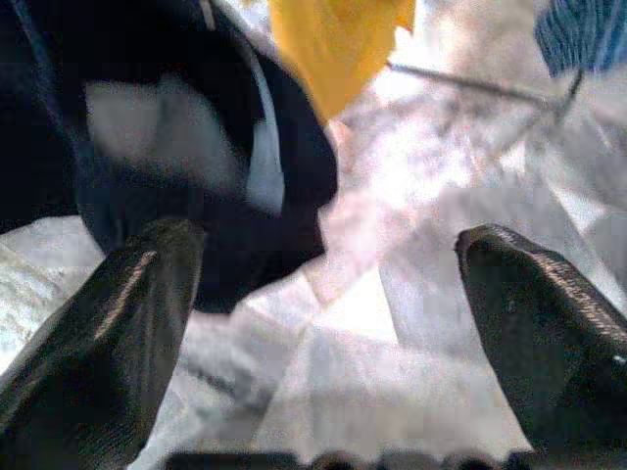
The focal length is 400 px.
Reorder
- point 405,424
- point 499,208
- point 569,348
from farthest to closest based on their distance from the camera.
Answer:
point 499,208, point 405,424, point 569,348

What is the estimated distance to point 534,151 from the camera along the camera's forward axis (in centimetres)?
97.0

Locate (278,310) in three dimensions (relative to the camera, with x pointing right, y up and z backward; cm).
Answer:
(-7.1, -15.9, -78.6)

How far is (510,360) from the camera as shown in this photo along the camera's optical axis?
7.7 cm

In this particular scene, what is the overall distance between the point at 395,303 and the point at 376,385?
0.162 m

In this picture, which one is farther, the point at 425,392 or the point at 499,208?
the point at 499,208

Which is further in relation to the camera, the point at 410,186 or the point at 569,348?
the point at 410,186

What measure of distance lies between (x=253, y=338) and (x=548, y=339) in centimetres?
73.5

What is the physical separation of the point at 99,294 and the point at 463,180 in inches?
37.78

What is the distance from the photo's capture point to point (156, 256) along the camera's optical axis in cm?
7.2

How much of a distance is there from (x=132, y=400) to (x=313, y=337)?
0.714 meters

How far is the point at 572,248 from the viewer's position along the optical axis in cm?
82.7

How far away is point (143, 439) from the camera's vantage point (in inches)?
2.70

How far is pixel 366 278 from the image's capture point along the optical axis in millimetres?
816

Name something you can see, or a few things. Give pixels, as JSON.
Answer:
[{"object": "navy cloth", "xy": [147, 128]}]

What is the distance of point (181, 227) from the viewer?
9.0cm

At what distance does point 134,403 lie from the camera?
6.4cm

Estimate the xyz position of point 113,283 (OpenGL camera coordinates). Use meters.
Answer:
(-0.033, -0.009, -0.065)
